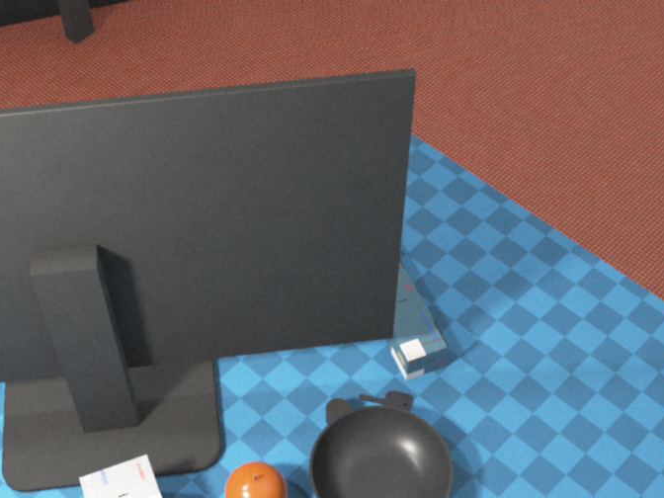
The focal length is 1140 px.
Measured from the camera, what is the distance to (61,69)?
111.91 inches

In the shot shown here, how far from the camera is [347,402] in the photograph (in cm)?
116.3

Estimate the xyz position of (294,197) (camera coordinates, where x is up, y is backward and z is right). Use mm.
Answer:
(43, -948, -31)

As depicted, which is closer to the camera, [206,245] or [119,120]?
[119,120]

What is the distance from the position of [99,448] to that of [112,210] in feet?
1.047

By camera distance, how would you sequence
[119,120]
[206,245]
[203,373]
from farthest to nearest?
[203,373] → [206,245] → [119,120]

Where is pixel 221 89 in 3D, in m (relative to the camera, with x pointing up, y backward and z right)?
(0.119, -0.845, -0.082)

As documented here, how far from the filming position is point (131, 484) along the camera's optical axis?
104.1 cm

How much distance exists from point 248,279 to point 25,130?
0.875ft

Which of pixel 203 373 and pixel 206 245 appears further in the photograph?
pixel 203 373

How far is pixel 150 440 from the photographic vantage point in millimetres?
1147

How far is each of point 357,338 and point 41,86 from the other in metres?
1.897

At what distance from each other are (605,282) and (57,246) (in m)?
0.631

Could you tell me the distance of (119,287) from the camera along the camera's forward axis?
3.316 ft

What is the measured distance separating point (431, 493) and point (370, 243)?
0.884 ft

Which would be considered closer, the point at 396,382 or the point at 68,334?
the point at 68,334

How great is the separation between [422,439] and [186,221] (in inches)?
13.93

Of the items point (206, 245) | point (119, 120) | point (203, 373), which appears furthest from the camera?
point (203, 373)

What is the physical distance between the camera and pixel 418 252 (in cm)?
130.9

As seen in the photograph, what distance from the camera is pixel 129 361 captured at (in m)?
1.107

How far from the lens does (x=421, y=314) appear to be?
120.8 cm

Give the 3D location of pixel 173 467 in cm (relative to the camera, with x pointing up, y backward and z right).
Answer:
(-21.7, -112.9, -15.8)

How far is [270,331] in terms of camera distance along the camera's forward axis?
1101 mm
